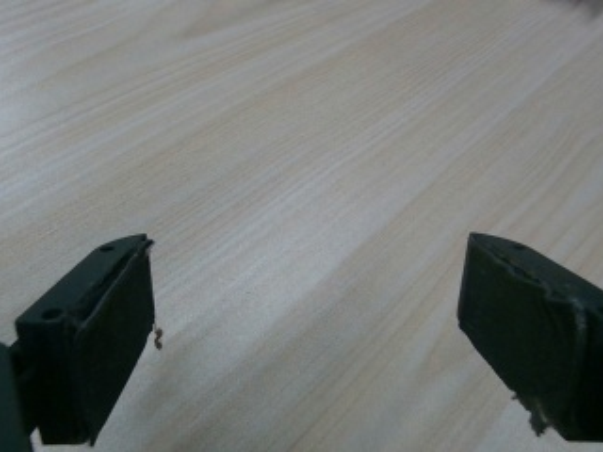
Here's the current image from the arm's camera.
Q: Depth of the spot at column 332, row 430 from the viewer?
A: 11.4 centimeters.
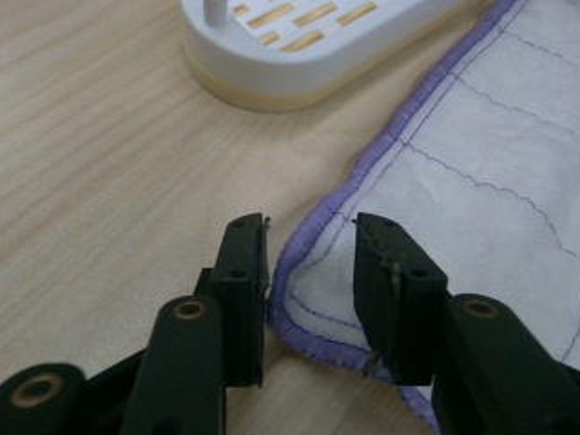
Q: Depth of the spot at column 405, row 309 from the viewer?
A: 7.4 centimeters.
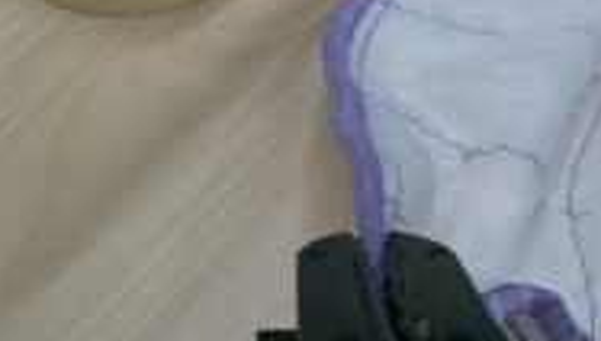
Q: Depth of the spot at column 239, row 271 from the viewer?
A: 14.8 centimeters.
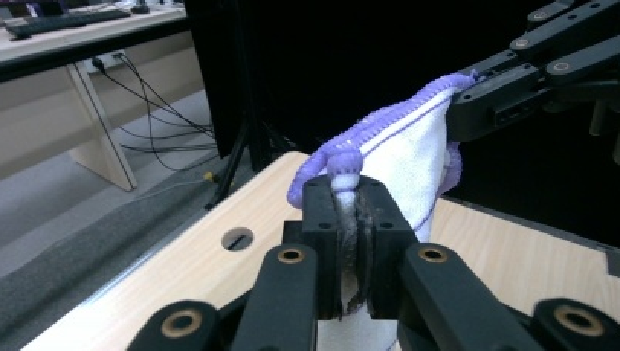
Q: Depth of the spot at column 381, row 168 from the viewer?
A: 12.3 centimeters.
